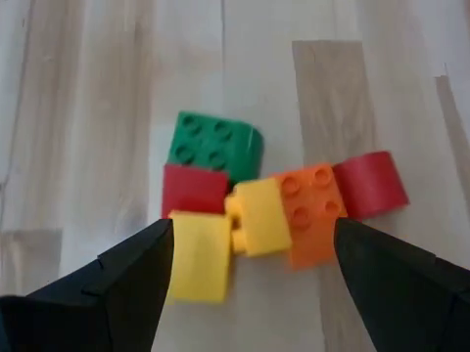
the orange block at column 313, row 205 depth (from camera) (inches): 6.1
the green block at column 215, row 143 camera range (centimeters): 16.0
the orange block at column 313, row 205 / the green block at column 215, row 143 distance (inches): 2.3
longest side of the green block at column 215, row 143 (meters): 0.047
